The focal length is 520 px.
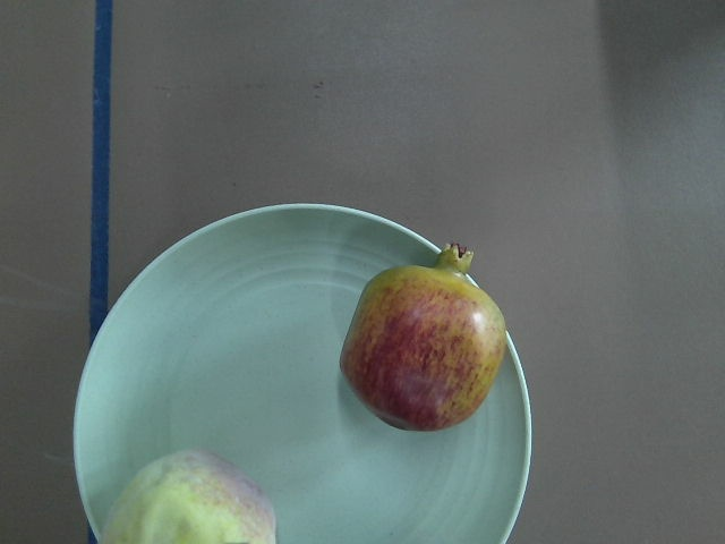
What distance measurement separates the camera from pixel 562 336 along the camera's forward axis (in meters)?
0.296

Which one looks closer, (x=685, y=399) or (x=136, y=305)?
(x=136, y=305)

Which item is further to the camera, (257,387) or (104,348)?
(257,387)

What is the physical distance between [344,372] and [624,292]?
0.170 m

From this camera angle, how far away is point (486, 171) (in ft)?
0.992

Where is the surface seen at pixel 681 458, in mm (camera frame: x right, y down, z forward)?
(178, 106, 293)

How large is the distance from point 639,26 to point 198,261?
11.37 inches

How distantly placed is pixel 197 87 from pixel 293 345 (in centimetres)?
15.9

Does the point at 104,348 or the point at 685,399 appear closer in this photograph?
the point at 104,348

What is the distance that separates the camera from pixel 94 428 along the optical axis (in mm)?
266

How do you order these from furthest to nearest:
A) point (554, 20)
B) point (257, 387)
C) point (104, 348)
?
point (554, 20) > point (257, 387) > point (104, 348)

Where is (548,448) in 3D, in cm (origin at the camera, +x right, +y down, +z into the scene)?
(10.3, 9.9, 29.3)

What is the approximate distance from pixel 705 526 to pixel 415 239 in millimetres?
229

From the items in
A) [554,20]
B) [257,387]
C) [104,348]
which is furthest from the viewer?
[554,20]

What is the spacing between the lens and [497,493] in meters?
0.270

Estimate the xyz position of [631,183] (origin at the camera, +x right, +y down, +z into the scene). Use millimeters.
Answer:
(155, -50, 303)

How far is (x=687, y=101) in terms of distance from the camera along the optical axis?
12.05 inches

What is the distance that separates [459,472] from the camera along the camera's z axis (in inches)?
11.10

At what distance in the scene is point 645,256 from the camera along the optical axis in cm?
30.0

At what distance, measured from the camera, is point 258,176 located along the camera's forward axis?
0.990 feet

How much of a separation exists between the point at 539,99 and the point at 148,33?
232 mm

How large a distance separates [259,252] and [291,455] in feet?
0.368

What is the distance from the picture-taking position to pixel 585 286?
29.8 cm
